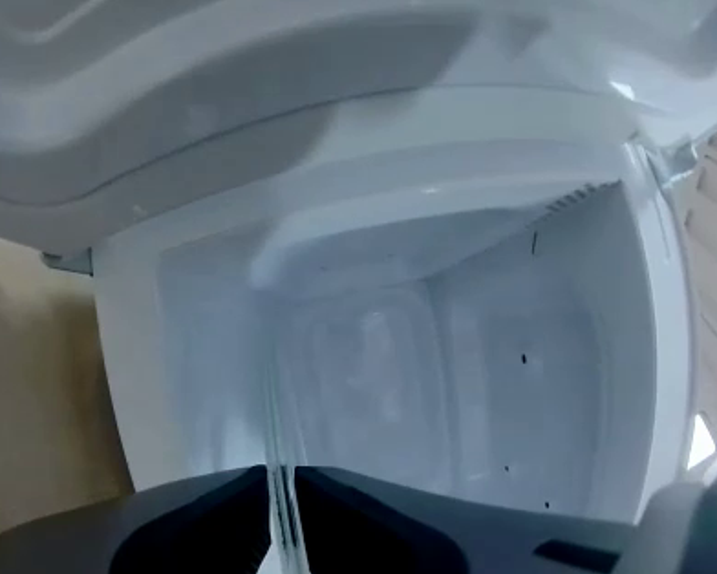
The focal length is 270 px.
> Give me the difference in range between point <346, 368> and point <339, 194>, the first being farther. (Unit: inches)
10.4
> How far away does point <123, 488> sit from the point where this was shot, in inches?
2.8
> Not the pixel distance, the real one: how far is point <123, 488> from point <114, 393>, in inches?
2.2
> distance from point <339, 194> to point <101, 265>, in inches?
3.2
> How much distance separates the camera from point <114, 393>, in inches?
2.6
